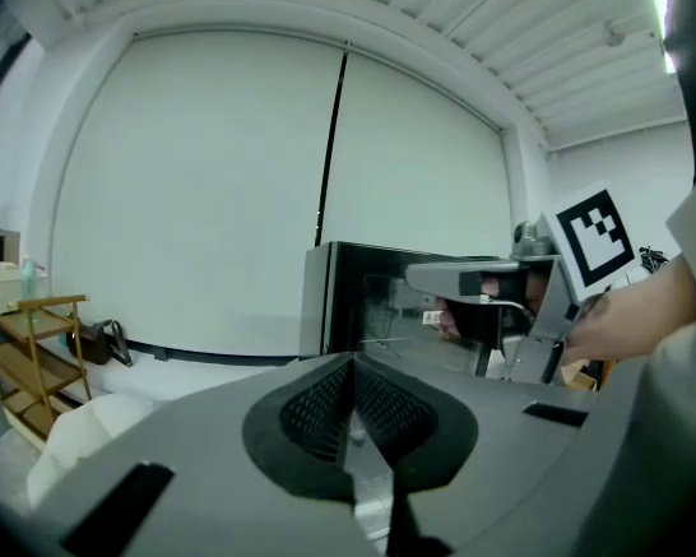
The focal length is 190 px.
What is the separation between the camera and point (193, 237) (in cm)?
74.5

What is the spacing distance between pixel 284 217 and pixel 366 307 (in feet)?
2.559

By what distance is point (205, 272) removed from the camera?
78.5 cm

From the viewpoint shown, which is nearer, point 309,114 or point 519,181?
point 309,114

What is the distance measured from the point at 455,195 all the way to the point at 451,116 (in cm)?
76.2

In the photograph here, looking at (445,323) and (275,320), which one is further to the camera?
(275,320)

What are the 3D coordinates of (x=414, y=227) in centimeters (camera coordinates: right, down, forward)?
(42.0, -31.6, 113.7)

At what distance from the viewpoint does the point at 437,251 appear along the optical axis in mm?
1207

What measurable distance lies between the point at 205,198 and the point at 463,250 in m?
1.628

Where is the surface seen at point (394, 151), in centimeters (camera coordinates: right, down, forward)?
(29.8, -80.5, 104.7)

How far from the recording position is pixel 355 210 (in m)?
1.015

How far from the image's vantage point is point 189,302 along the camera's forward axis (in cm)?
77.1

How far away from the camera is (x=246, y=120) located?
740 millimetres

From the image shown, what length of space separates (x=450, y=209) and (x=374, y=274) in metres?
1.278

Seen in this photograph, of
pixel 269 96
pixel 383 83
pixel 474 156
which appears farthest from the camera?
pixel 474 156

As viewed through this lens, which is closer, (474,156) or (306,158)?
(306,158)

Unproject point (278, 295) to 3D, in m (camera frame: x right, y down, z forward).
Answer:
(-0.339, 0.084, 0.912)

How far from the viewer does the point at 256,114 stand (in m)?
0.751

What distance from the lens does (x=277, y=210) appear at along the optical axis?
866 mm

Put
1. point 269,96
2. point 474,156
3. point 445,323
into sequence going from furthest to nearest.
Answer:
point 474,156, point 269,96, point 445,323

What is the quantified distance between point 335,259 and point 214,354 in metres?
1.042

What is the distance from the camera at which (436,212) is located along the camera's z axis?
1181mm

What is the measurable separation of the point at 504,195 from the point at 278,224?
1973mm
